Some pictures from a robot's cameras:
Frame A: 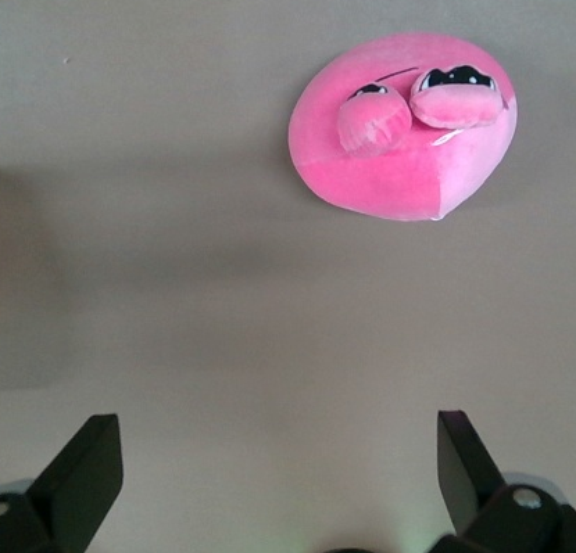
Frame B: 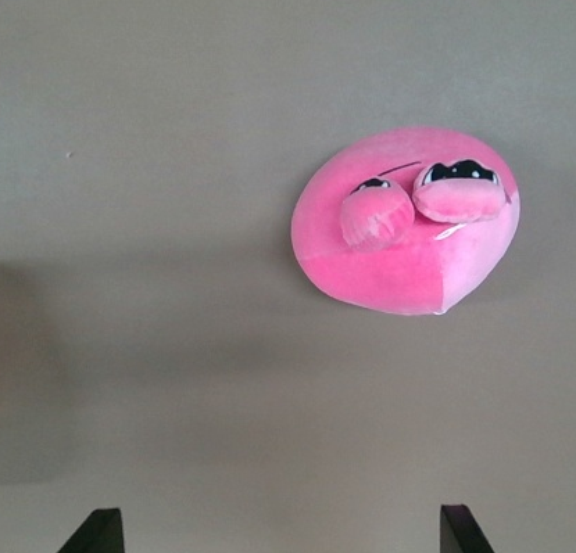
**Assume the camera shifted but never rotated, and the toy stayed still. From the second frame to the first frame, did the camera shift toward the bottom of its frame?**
Yes

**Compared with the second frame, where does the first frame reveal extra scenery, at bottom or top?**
Bottom

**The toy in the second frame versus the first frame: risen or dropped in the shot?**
Dropped

